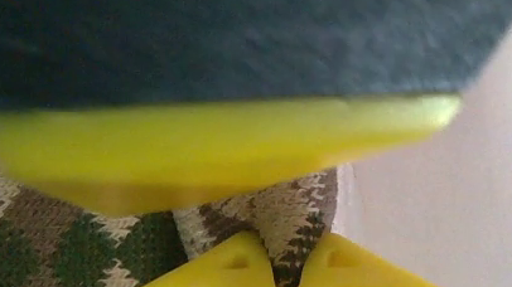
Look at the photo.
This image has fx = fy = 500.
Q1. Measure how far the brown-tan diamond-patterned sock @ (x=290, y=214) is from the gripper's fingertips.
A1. 1.7 centimeters.

